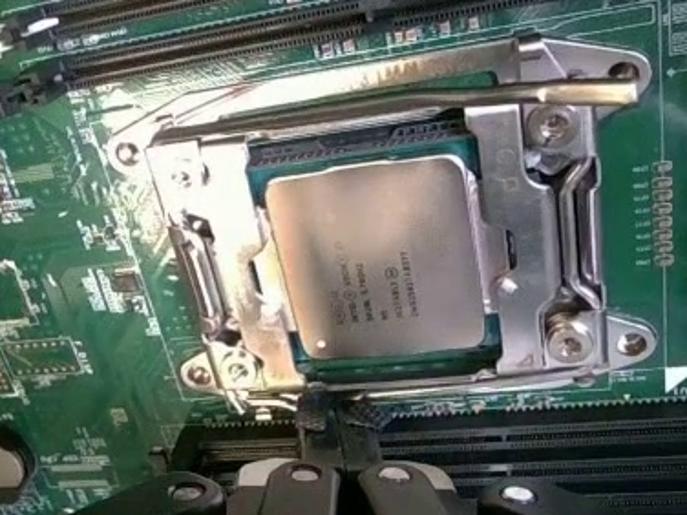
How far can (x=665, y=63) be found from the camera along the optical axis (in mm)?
126

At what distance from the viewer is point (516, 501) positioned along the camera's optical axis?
0.104m

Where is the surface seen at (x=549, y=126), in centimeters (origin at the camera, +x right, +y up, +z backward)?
(3.6, 2.3, -12.8)

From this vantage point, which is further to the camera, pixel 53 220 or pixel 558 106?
pixel 53 220

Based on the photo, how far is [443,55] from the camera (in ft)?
0.418

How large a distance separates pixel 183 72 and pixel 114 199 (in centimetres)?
3.4

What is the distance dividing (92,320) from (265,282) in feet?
0.156

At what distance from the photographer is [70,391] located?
178 mm

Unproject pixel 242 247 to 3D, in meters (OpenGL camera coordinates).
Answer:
(-0.021, 0.002, -0.145)

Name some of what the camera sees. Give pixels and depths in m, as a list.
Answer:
- motherboard (24,221): 0.155 m
- cpu (379,258): 0.141 m

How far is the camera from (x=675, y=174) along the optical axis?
13.6 centimetres

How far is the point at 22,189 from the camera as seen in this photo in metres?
0.151

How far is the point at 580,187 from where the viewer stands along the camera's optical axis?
0.135 m

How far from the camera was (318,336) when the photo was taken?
0.152 m

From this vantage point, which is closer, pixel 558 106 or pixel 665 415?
pixel 558 106

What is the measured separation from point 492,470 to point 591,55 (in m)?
0.094

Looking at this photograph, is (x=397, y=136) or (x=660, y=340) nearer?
(x=397, y=136)

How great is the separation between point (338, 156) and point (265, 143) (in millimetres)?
15
